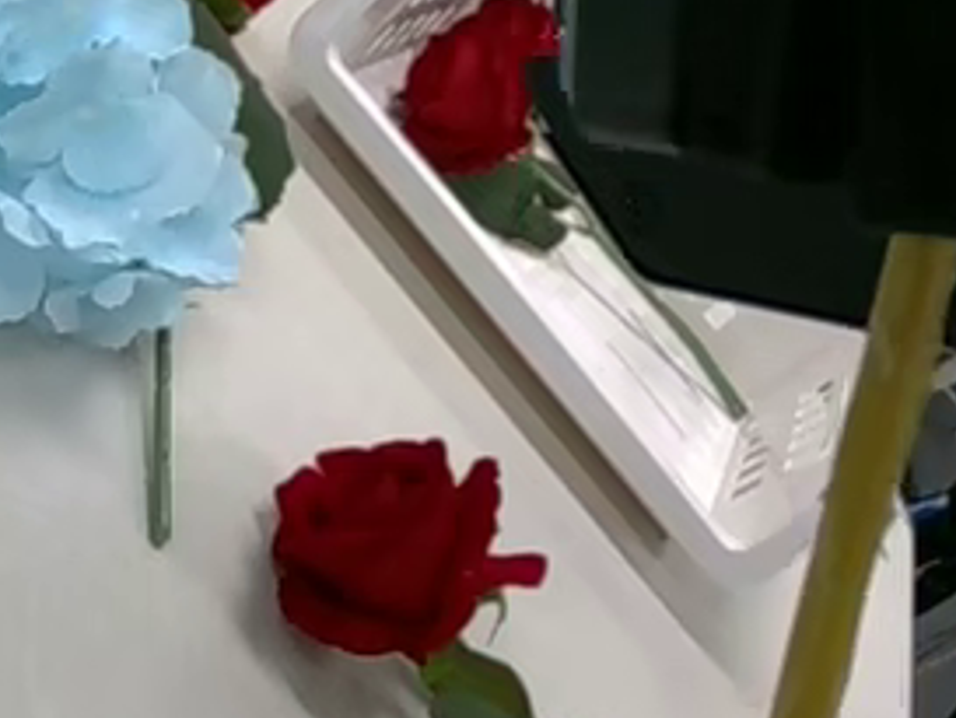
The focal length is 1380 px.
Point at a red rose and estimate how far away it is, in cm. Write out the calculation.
Position in the image: (358, 551)
Endpoints: (282, 604), (498, 495)
Apparent span = sqrt((498 - 282)**2 + (604 - 495)**2) = 242 px
Real span ~ 8.3 cm
Distance = focal length * real span / apparent span = 1380 * 8.3 / 242 = 47.3 cm
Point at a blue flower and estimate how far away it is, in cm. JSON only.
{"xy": [68, 131], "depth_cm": 40.9}
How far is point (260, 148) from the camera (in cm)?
51.4
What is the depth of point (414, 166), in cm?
67.0
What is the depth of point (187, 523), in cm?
46.0
